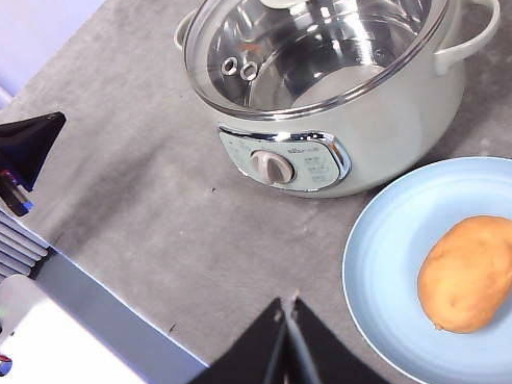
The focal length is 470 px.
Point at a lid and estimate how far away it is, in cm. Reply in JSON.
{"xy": [261, 61], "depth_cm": 48.2}
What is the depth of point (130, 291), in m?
0.496
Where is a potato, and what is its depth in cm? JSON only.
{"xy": [469, 272], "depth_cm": 32.5}
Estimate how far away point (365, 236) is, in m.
0.418
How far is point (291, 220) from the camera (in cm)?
47.0
